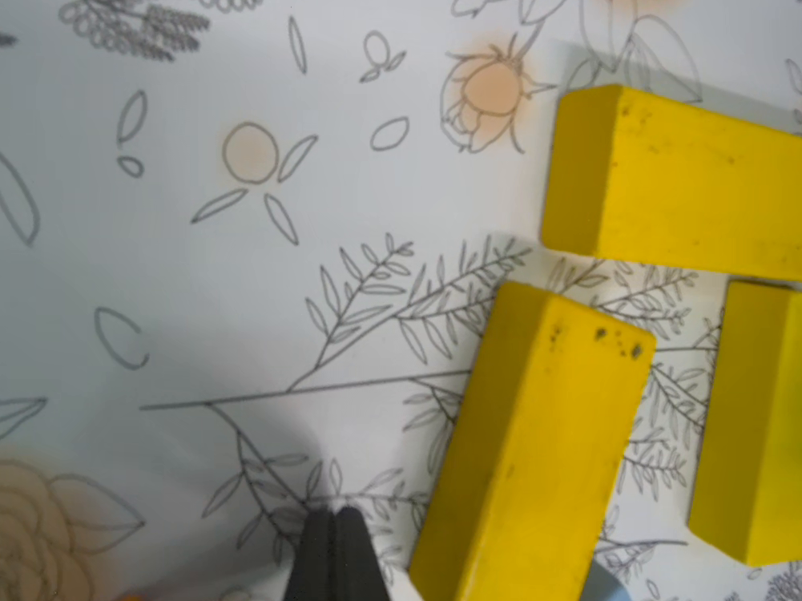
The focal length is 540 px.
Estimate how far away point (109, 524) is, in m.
0.085
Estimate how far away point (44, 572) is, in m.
0.082
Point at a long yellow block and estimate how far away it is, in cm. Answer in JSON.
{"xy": [561, 369], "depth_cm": 9.7}
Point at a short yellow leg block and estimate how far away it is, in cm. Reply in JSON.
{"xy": [791, 340], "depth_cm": 12.1}
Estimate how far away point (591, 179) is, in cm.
10.0
